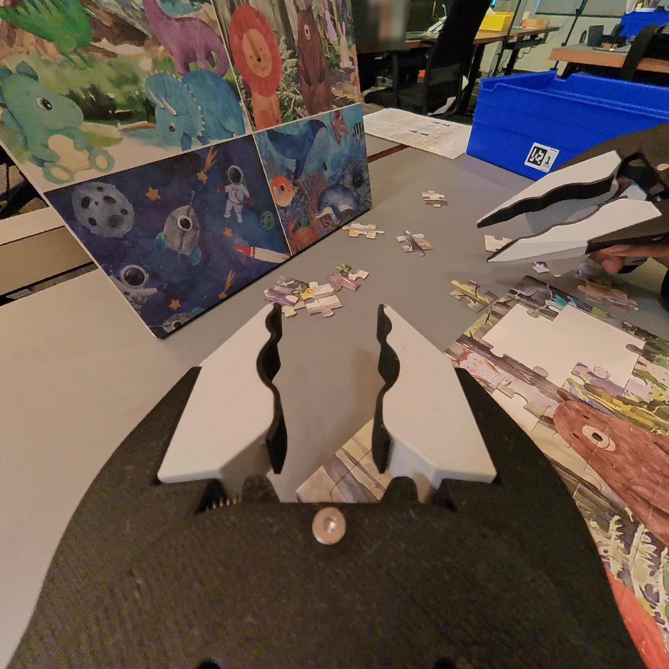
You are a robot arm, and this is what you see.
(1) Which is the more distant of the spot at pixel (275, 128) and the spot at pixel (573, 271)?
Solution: The spot at pixel (573, 271).
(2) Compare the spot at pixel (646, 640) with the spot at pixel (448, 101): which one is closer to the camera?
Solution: The spot at pixel (646, 640).
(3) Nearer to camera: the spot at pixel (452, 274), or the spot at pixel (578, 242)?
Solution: The spot at pixel (578, 242).
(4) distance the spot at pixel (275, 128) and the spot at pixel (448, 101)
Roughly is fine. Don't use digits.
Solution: Two hundred fifty centimetres.
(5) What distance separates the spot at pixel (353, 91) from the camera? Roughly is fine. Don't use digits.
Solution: Twenty-nine centimetres.
